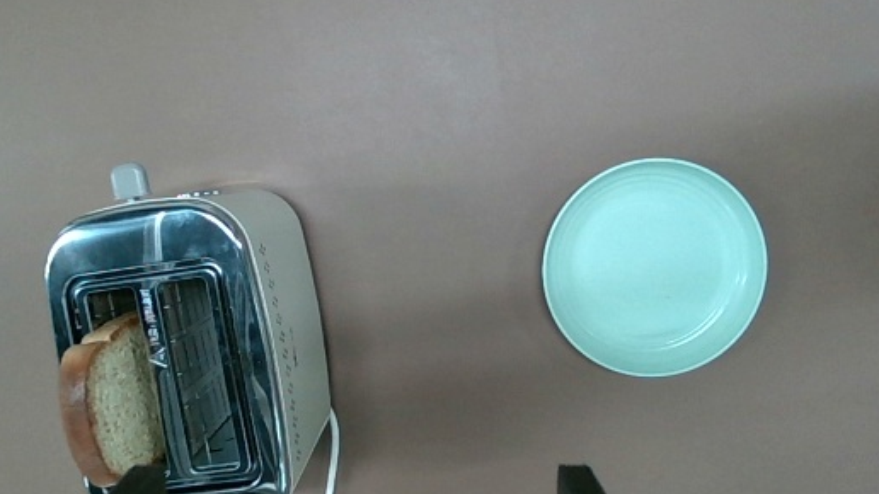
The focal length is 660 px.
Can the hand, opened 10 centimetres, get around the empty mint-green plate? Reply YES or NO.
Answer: NO
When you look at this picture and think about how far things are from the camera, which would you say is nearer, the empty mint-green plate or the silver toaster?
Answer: the silver toaster
